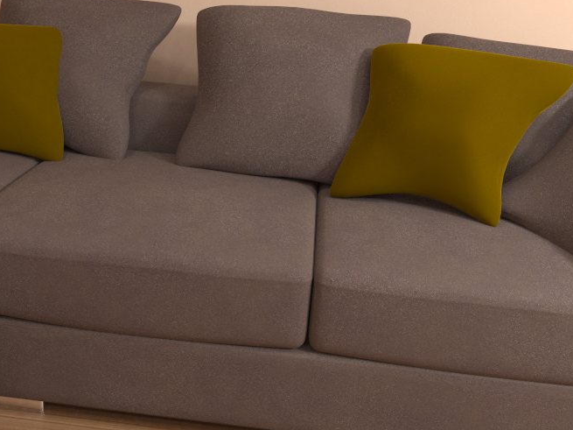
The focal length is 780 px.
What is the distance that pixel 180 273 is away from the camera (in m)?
2.02

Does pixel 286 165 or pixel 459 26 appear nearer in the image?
pixel 286 165

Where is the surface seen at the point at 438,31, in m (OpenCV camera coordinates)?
(0.62, -0.75, 3.20)

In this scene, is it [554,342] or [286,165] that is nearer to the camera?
[554,342]

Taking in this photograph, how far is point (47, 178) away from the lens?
2483mm

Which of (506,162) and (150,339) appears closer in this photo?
(150,339)

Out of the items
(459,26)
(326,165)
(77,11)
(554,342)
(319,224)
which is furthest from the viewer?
(459,26)

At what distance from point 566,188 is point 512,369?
1.83ft

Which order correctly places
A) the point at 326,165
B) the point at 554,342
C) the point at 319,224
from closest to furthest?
1. the point at 554,342
2. the point at 319,224
3. the point at 326,165

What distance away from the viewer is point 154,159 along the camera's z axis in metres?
2.80

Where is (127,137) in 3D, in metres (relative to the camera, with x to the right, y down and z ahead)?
(-0.58, -0.28, 2.78)

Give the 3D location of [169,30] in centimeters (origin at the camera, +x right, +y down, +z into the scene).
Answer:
(-44, -70, 290)

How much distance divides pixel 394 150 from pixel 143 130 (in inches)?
40.0

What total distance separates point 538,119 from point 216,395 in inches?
53.0

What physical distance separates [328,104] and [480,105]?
0.51 metres

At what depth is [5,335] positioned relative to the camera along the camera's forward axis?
2131 millimetres

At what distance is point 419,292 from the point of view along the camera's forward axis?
201 centimetres

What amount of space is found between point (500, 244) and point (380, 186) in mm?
435

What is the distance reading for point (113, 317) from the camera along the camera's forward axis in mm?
2080

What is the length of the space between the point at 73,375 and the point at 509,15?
2.19 meters

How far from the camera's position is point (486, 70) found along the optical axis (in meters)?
2.43

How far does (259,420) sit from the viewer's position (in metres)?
2.18

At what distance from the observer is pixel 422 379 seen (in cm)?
210
